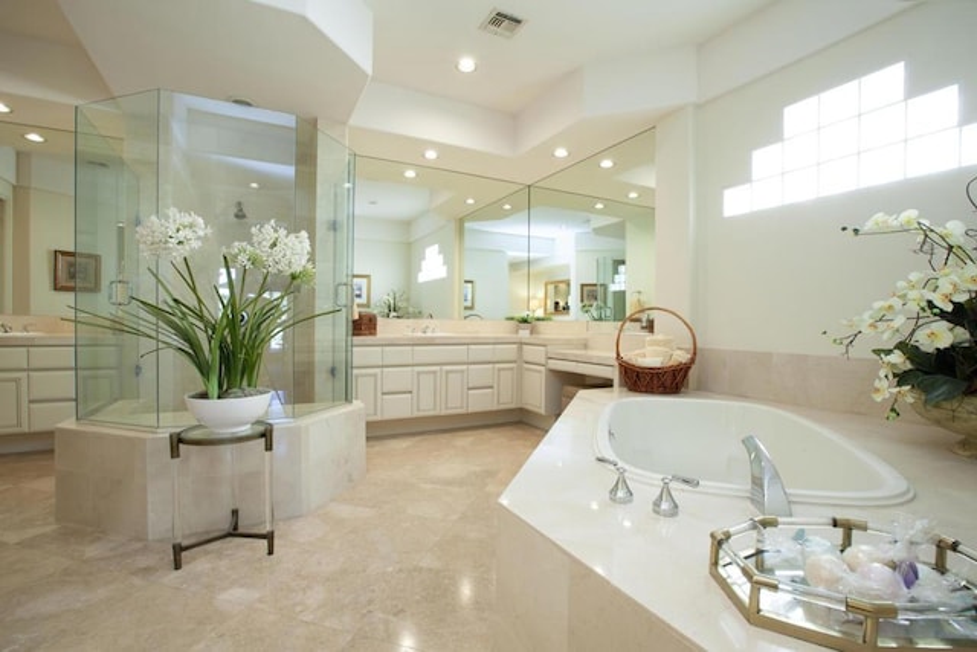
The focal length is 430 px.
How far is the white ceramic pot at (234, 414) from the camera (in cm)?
165.7
